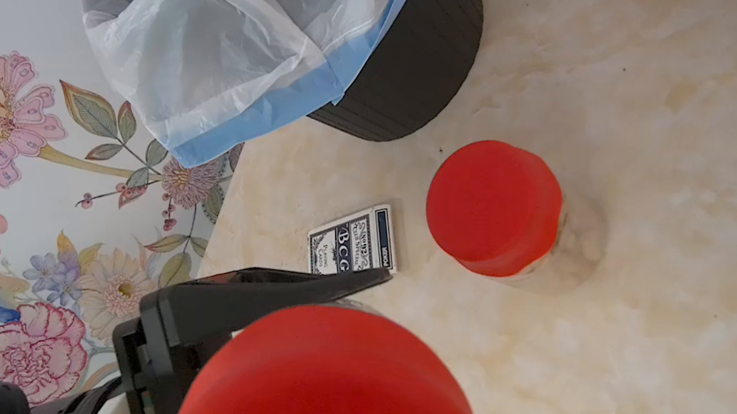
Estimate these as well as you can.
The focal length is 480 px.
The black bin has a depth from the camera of 15.4 in.
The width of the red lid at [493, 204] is 2.8 in.
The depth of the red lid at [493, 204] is 10.2 in.
